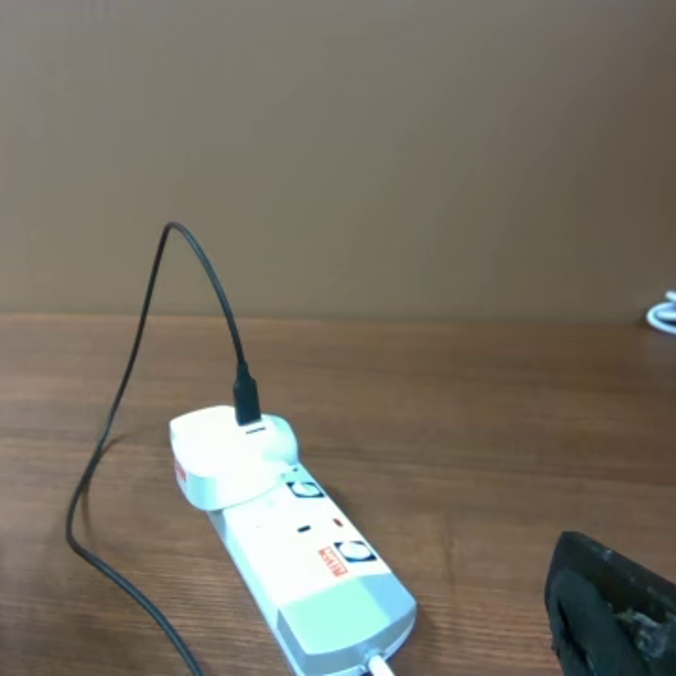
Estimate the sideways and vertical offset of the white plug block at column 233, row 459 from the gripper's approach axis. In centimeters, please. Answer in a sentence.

To center the white plug block at column 233, row 459 on the tool axis, the gripper moves 1.3 cm to the left and 13.0 cm down.

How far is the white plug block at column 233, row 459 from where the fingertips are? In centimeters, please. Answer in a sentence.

The gap between the jaw tips and the white plug block at column 233, row 459 is about 24.4 cm.

